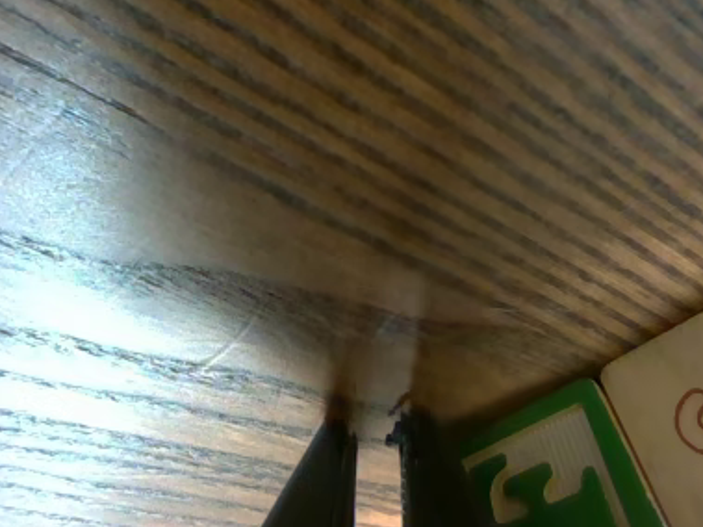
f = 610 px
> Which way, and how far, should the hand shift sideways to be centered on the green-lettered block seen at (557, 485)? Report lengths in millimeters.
Right by 27mm.
